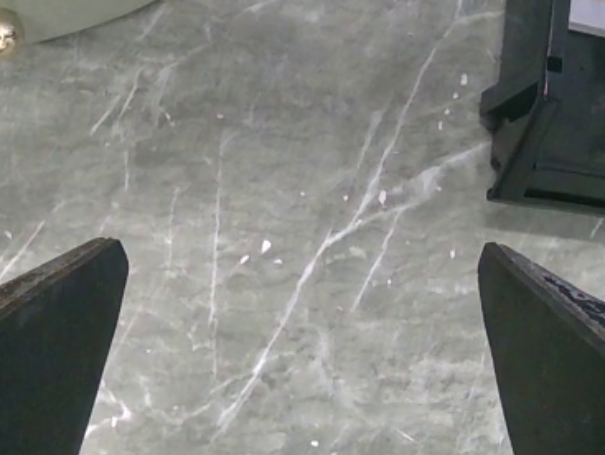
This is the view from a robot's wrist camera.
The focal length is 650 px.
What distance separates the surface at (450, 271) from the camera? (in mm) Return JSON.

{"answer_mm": 348}

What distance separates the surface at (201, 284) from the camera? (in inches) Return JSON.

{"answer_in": 13.1}

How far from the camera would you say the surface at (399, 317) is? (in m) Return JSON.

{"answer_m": 0.343}

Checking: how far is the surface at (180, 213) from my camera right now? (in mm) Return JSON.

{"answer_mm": 333}

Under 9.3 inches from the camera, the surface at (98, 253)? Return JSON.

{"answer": true}

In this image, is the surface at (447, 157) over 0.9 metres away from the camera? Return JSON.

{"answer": false}

